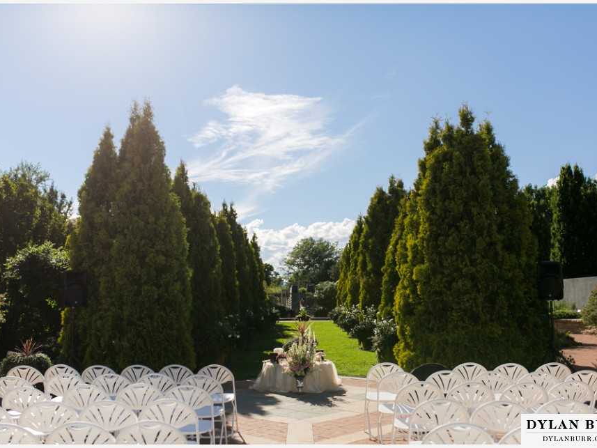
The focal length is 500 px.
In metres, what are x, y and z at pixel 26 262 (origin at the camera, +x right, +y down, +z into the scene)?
(-6.07, 0.85, 11.14)

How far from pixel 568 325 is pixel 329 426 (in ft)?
49.3

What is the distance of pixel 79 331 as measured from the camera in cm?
947

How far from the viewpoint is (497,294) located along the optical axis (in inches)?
341

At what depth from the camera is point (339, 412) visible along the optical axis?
7.60 meters

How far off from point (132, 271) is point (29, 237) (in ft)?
34.8

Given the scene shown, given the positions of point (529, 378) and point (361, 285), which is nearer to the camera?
point (529, 378)

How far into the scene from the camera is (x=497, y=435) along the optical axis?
6.27 m

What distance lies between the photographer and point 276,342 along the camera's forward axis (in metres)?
18.3

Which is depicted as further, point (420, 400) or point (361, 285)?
point (361, 285)

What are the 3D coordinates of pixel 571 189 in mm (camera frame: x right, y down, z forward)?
(13537, -1692, 24822)

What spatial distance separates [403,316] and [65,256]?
7.52 metres

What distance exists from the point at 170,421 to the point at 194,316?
787 centimetres

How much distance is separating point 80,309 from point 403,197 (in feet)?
35.2

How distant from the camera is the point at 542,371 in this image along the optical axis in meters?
6.55

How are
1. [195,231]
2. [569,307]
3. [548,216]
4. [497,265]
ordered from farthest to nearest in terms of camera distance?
1. [548,216]
2. [569,307]
3. [195,231]
4. [497,265]

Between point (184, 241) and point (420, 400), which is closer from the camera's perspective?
point (420, 400)

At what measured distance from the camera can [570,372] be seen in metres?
6.40

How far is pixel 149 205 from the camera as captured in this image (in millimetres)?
9600

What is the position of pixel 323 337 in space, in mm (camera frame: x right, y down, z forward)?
(956, 4332, 19094)

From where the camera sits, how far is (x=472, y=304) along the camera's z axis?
28.0ft

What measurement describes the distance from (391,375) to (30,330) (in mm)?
10443

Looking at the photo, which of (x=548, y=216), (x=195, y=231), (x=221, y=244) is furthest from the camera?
(x=548, y=216)
